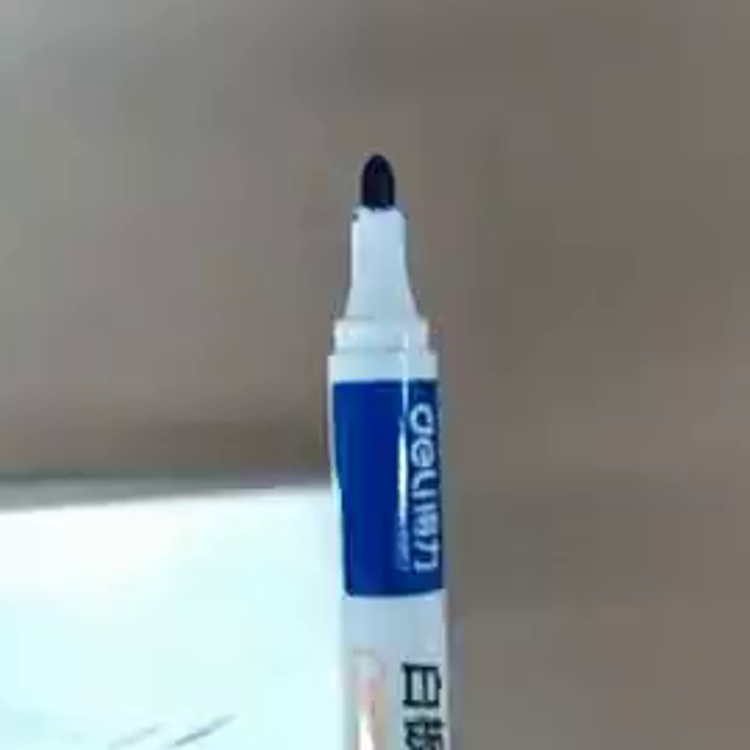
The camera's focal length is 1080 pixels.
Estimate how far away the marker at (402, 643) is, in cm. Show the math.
Real span ≈ 1.3 cm
Endpoints: (344, 645), (446, 642)
Apparent span = √((446 − 344)² + (645 − 642)²) = 102 px
Distance from the camera = focal length × real span / apparent span = 1080 × 1.3 / 102 = 13.8 cm
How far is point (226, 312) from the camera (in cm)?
25.3
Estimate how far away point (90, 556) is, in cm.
28.7
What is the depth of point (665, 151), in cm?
21.0
